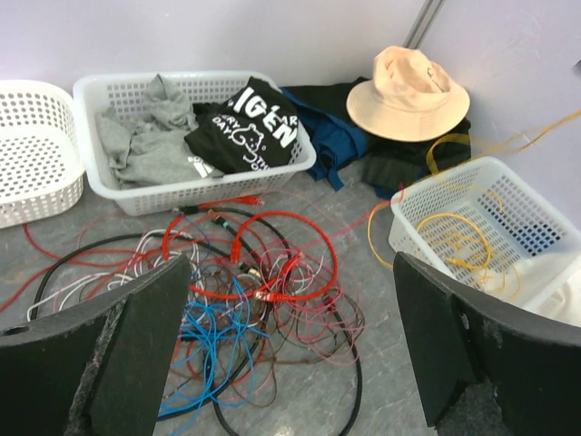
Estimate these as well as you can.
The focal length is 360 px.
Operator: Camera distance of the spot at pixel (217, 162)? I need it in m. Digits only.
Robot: 0.559
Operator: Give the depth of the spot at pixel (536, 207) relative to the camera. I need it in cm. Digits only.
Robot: 70.8
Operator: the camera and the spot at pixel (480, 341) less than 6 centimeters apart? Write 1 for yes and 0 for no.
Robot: 0
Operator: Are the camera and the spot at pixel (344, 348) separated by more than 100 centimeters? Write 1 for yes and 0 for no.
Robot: 0
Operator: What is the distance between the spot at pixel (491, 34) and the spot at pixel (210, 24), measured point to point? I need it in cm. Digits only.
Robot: 56.6
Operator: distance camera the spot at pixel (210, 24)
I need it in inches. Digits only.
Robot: 24.7
